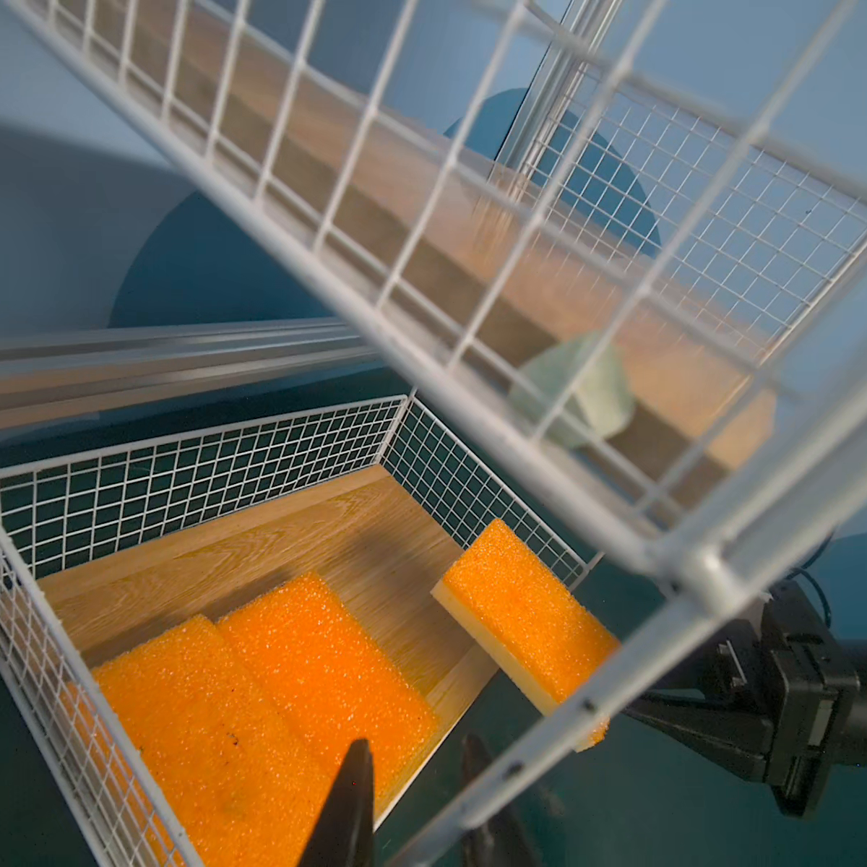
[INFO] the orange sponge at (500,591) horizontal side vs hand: right
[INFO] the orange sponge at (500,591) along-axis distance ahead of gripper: 16 cm
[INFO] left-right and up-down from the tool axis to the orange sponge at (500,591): 5 cm to the right / 10 cm down
